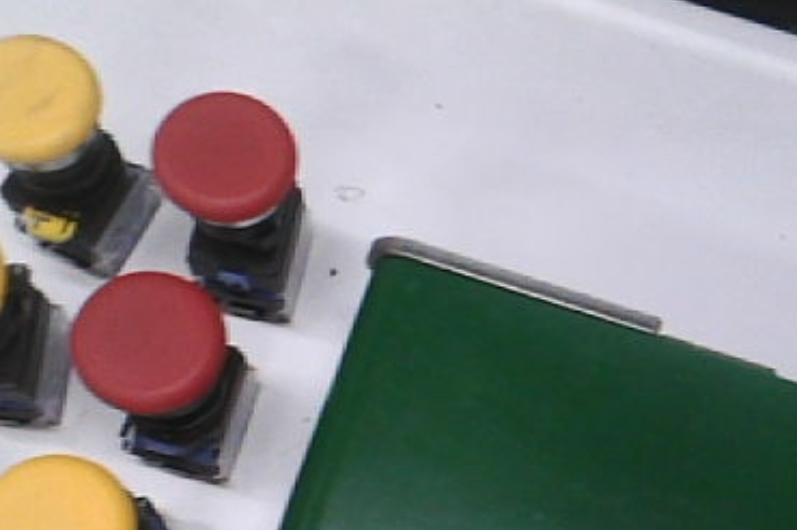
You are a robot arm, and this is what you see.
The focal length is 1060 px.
Input: If this photo were mirrored left to right, would the red push button at pixel <149, 345> end up on the left half?
1) yes
2) no
Output: 2
Input: If the photo were flipped upside down, which of the yellow button at pixel <54, 524> or the red push button at pixel <149, 345> would end up nearer the bottom edge?
1) the red push button
2) the yellow button
Output: 1
